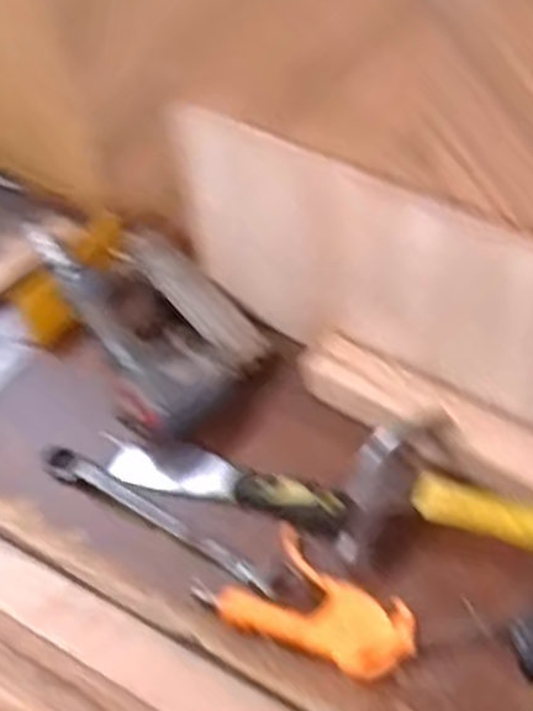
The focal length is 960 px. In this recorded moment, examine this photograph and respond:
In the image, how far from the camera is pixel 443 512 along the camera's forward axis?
2.235 ft

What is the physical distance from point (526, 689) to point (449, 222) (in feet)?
1.064

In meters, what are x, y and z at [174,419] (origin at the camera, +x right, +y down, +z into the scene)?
(-0.073, 0.054, 0.793)

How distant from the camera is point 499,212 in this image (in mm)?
631

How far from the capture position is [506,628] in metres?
0.645

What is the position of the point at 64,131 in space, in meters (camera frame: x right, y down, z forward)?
(-0.184, -0.205, 0.943)

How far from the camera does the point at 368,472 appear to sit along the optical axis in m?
0.720

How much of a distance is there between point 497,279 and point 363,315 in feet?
0.464

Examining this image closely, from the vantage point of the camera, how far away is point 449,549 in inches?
26.43

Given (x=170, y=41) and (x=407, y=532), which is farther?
(x=170, y=41)

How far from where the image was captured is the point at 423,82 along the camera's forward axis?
24.21 inches

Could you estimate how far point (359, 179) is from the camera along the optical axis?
2.277ft

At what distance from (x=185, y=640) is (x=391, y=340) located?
0.282m

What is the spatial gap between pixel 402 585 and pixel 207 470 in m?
0.201

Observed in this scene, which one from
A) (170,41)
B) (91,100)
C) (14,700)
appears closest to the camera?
(14,700)

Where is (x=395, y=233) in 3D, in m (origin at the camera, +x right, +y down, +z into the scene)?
(0.095, -0.087, 0.698)

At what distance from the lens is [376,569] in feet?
2.248

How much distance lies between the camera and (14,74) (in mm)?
932

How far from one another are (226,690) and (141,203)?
1.536ft

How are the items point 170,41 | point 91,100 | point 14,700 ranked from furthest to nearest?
point 91,100, point 170,41, point 14,700

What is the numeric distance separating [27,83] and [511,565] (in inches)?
24.34
